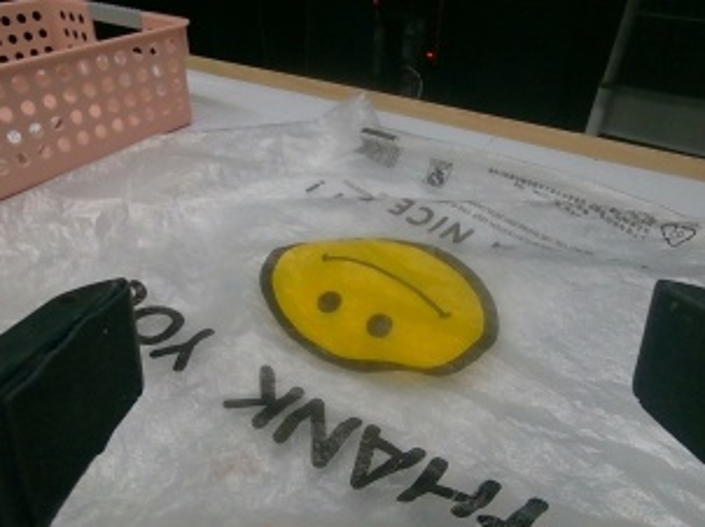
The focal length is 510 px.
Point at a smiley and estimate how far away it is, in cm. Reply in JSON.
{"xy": [377, 304], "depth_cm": 24.2}
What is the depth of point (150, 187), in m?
0.347
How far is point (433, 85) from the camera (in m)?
2.087
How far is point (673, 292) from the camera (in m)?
0.079
